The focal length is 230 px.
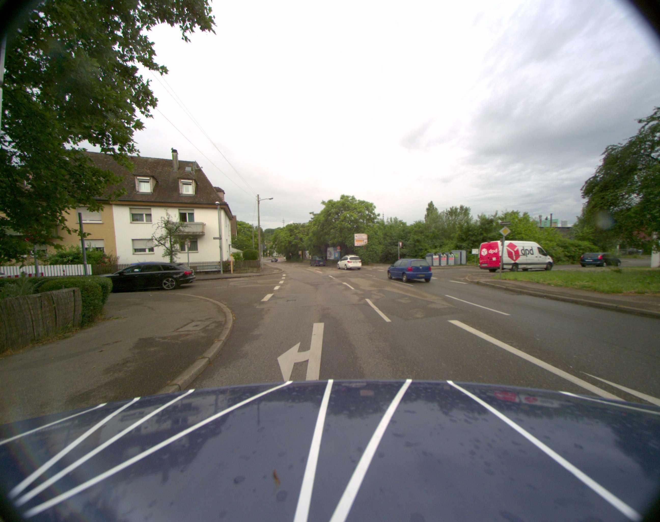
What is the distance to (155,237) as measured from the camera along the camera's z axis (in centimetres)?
2171

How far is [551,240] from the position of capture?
3397 centimetres

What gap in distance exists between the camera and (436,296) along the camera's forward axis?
972 cm

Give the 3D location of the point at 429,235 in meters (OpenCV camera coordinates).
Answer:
(16.15, -4.71, 38.28)

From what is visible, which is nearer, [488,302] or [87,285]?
[87,285]

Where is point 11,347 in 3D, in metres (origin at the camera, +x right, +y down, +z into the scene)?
(-5.11, 1.34, 3.70)

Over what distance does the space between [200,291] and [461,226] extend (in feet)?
114

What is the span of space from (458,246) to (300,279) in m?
27.1

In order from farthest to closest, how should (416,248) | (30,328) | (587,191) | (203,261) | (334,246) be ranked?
(334,246), (416,248), (203,261), (587,191), (30,328)

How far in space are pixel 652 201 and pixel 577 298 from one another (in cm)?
559

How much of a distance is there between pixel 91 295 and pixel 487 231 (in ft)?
135

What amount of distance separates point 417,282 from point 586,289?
7165 mm

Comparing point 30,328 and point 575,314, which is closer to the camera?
point 30,328

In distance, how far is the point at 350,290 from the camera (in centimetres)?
1175

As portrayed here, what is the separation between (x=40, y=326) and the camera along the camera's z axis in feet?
13.6

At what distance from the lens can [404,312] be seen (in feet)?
23.2

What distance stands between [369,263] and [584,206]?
22.8 metres

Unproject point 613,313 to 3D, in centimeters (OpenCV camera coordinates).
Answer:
(787, 139, 646)

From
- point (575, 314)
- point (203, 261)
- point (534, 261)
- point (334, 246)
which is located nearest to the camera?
point (575, 314)

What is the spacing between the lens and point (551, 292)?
9.18 meters

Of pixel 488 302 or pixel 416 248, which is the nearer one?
pixel 488 302

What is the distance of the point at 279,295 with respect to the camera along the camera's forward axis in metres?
10.5

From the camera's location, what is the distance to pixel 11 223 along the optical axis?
531 centimetres
